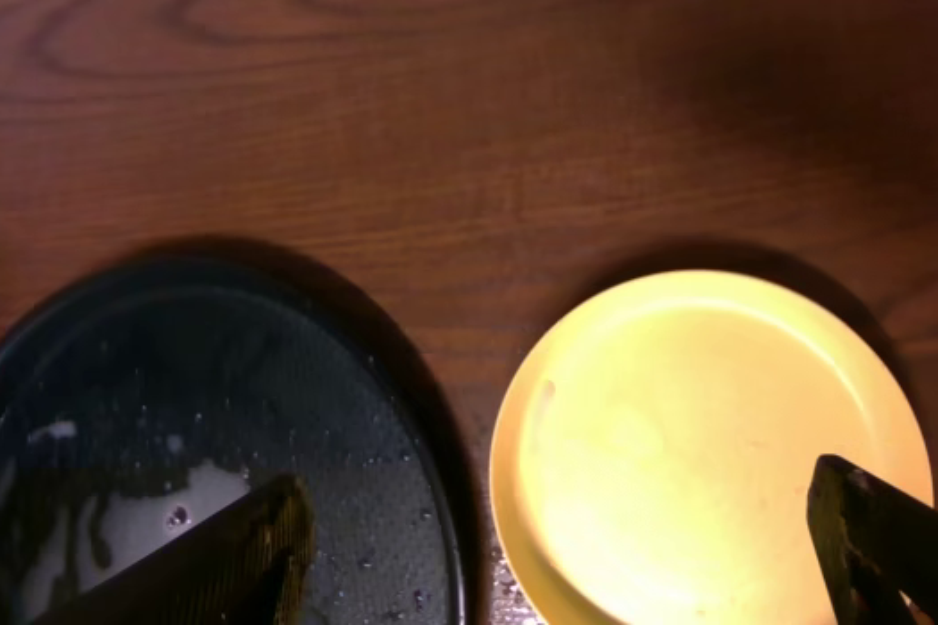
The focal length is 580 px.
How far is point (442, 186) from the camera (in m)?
0.319
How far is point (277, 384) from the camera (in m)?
0.324
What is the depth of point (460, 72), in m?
0.321
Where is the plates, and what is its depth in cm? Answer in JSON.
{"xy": [710, 449], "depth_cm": 27.5}
